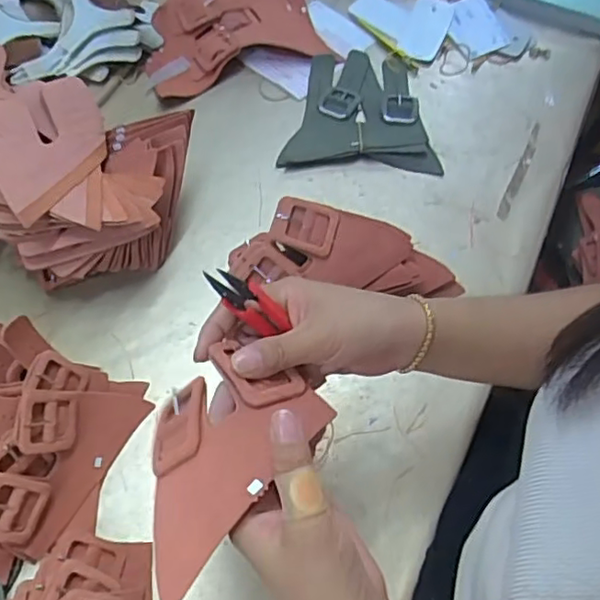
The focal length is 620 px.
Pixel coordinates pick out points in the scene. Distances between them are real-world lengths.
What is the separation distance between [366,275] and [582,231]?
422 mm

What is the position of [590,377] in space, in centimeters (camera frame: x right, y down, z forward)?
(14.0, 3.7, 30.5)

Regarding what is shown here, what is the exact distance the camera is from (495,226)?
0.652 metres

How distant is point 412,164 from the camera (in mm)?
688

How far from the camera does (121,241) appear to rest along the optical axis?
545 millimetres

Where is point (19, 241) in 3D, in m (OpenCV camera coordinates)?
(-0.246, -0.052, 0.533)

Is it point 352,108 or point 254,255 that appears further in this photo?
point 352,108

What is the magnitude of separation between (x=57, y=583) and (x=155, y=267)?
0.981ft

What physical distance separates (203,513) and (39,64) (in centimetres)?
59.9

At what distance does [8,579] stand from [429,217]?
50.9 cm

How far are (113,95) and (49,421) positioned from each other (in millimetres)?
428

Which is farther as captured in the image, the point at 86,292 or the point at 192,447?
the point at 86,292

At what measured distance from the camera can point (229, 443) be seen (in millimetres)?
339

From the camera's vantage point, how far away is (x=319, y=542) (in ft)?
0.993

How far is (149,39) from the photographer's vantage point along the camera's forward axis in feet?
2.433

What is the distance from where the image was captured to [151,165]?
574mm

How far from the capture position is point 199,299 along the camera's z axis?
1.990 ft

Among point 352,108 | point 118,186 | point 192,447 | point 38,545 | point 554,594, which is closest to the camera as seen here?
point 554,594

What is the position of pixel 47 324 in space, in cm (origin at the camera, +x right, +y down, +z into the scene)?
(-24.3, 2.4, 58.7)

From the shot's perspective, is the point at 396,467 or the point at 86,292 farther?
the point at 86,292

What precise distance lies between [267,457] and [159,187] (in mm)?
321

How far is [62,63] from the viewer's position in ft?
2.319

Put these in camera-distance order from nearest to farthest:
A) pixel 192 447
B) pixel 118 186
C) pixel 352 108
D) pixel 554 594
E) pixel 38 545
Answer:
pixel 554 594 < pixel 192 447 < pixel 38 545 < pixel 118 186 < pixel 352 108
